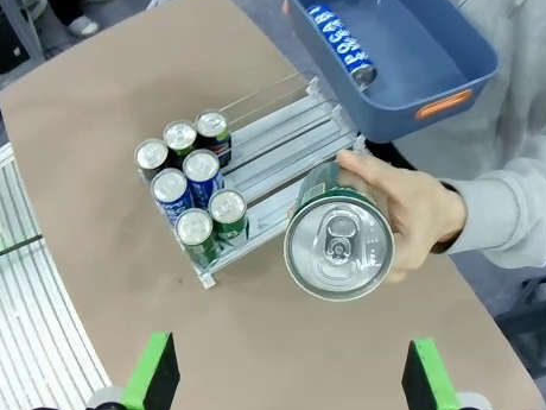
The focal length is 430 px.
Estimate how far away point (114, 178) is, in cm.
74.6
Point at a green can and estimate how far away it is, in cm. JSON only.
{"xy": [194, 222], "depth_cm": 57.0}
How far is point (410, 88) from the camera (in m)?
0.552
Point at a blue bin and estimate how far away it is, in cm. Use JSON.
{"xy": [433, 62], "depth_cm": 56.2}
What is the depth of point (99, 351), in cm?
63.8
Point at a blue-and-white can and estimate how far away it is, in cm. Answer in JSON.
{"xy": [202, 168], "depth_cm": 59.9}
